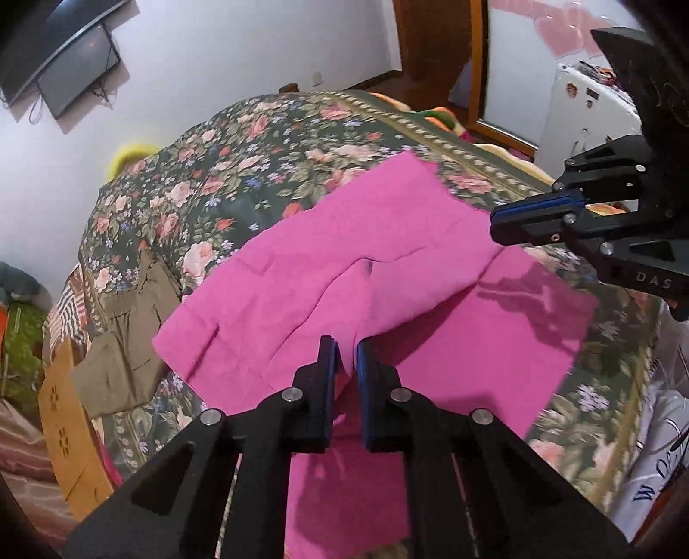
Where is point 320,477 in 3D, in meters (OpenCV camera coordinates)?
(-0.016, 0.122, 0.126)

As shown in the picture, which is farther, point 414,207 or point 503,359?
point 414,207

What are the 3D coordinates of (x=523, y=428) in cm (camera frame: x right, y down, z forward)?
(11.9, 10.2, 12.6)

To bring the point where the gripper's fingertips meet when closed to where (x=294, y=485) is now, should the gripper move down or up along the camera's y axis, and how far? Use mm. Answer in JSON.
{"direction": "down", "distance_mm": 95}

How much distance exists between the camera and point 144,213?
41.8 cm

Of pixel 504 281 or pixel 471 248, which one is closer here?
pixel 504 281

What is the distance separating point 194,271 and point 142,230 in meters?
0.279

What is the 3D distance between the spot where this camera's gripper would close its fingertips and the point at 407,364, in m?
0.067

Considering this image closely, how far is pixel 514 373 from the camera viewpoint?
0.155 meters

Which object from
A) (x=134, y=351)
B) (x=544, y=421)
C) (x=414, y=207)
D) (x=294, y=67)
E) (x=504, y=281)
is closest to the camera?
(x=544, y=421)

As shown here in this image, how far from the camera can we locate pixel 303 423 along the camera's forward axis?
0.224 feet

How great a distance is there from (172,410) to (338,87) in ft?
6.887

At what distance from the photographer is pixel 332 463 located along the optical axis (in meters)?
0.131

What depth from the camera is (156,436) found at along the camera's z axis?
0.803 ft

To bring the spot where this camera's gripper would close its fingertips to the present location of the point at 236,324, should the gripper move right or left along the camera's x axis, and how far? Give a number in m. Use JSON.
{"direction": "left", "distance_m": 0.075}

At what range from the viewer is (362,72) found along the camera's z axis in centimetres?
166.1

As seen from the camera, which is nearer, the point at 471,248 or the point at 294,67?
the point at 471,248

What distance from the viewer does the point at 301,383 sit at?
8.7 centimetres

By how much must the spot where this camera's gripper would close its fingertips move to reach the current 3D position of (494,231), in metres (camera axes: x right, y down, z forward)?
(0.085, -0.061, 0.004)

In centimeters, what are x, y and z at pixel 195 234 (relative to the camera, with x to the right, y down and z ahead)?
(-19.7, -5.5, 30.4)

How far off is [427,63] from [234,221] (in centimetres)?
221.4

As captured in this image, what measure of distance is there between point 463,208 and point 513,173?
0.476 feet

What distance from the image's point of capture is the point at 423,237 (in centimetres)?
23.5

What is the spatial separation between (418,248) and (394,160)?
0.134 meters

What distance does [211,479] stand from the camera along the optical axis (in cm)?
4.4

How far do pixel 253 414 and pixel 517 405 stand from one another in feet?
0.555

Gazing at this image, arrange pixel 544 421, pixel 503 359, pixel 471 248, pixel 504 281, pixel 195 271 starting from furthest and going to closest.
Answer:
pixel 195 271, pixel 471 248, pixel 504 281, pixel 503 359, pixel 544 421
